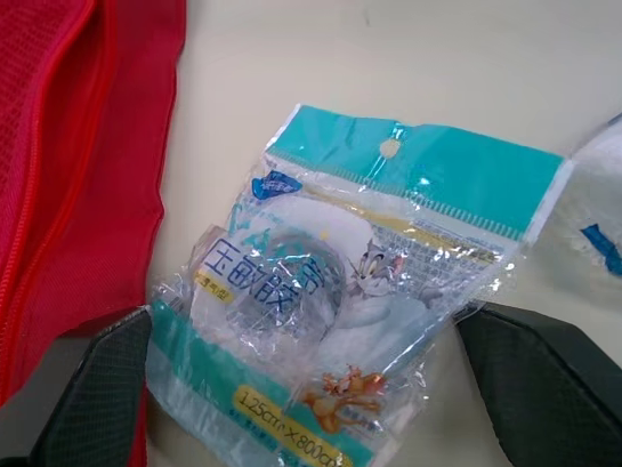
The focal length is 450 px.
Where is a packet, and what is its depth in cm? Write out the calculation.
Location: (369, 225)
Edge pixels: (214, 451), (458, 129)
Apparent span = √((458 − 214)² + (451 − 129)²) = 404 px
Actual span ≈ 9.0 cm
Depth = focal length × actual span ÷ apparent span = 450 × 9.0 ÷ 404 = 10.0 cm
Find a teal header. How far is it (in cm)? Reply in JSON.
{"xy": [485, 182], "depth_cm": 9.3}
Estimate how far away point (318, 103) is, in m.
0.14
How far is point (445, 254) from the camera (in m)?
0.09
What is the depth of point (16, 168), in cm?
11.6
